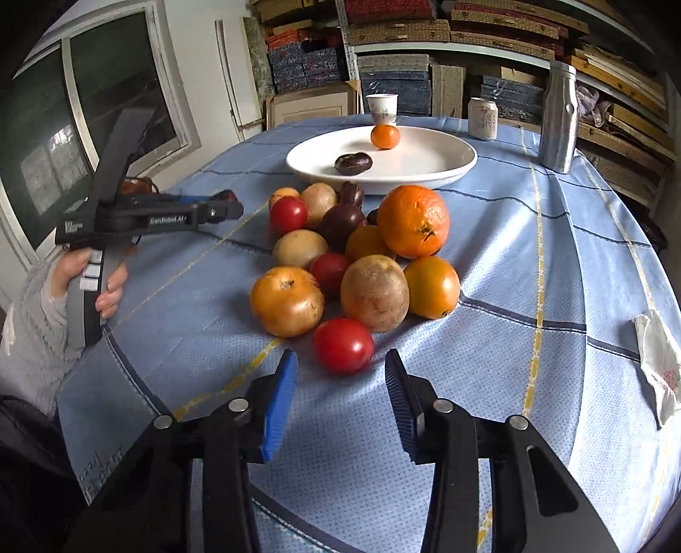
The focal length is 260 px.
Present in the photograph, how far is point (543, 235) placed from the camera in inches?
7.83

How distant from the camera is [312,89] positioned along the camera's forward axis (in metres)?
1.184

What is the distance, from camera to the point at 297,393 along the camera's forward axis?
13.2cm

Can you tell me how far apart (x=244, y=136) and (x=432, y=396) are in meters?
1.792

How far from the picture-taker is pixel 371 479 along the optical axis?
0.319 feet

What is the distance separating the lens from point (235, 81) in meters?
1.131

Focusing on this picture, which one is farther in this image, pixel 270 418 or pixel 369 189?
pixel 369 189

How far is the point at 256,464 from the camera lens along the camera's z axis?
10.4 centimetres

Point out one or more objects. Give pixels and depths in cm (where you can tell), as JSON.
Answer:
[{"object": "red tomato", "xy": [343, 346], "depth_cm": 12.6}, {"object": "crumpled tissue", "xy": [658, 362]}]

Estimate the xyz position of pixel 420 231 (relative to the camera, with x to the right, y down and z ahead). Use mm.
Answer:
(44, -33, 140)

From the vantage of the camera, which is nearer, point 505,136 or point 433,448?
point 433,448

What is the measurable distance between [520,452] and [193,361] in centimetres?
17.7

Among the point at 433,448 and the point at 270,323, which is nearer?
the point at 433,448

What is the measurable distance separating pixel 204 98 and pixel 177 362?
161.0cm

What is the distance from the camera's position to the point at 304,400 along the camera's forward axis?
0.423ft

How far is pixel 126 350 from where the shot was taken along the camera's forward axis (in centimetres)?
15.7

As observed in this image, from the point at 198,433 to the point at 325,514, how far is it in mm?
71

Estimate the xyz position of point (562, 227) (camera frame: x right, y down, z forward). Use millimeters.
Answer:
(230, -65, 197)
